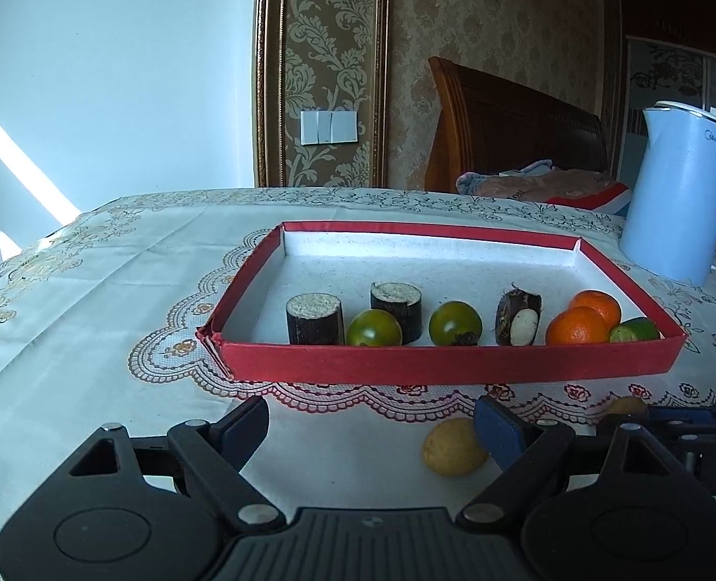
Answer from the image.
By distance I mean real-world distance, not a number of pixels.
### Next, the distance between pixel (587, 46) and pixel (454, 82).
64.2 inches

### Of pixel (472, 225) and pixel (454, 82), which one is farther from the camera?
Pixel (454, 82)

### If you measured from the camera, would pixel (587, 46) or pixel (417, 57) be closer?
Pixel (417, 57)

### depth of pixel (325, 478)
6.2 inches

### What's the distance from my viewpoint to pixel (444, 130)?
46.5 inches

### Does the gap between the lens and pixel (376, 288) exceed 7 inches?
Yes

### I'd like to know the distance between pixel (417, 57) and pixel (444, 130).
10.7 inches

